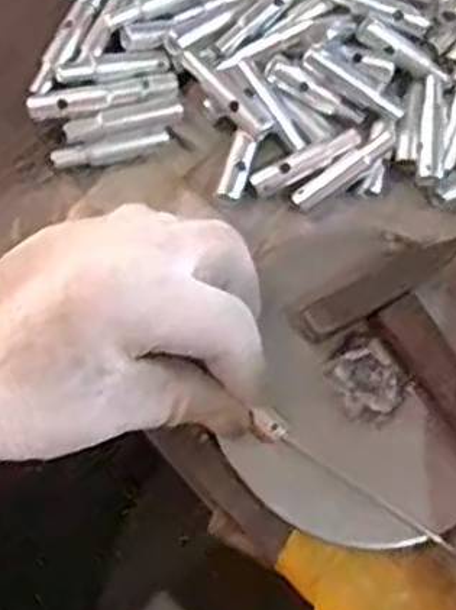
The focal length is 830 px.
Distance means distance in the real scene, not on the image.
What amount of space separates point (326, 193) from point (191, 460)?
5.08 inches

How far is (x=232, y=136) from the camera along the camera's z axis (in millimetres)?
366

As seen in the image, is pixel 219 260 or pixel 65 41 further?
pixel 65 41

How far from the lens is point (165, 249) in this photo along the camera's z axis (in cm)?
29.3

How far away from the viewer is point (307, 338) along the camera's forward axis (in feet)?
1.124

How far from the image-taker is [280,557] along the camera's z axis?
332mm

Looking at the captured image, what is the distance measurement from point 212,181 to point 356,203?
6.5 centimetres

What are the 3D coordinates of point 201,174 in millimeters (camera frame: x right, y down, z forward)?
(-12, -58, 363)

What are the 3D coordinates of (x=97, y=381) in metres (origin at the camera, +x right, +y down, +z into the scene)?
(-0.044, 0.025, 0.278)

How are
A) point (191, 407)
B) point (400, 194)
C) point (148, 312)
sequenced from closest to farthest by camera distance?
point (148, 312) < point (191, 407) < point (400, 194)

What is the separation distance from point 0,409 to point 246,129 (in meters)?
0.170

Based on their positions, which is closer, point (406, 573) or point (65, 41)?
point (406, 573)

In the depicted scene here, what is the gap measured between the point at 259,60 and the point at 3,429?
198 mm

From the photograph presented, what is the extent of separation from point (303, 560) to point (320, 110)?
191 millimetres

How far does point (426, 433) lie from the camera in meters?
0.337

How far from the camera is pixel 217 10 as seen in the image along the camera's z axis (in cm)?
37.0

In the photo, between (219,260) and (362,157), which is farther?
(362,157)

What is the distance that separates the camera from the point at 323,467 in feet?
1.100

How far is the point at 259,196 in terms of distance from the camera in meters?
0.367

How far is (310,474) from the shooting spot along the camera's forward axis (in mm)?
335

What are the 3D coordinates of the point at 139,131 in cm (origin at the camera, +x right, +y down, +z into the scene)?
(-3.9, -7.6, 35.7)

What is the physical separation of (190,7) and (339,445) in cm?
20.5

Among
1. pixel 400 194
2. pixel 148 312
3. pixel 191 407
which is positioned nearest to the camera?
pixel 148 312
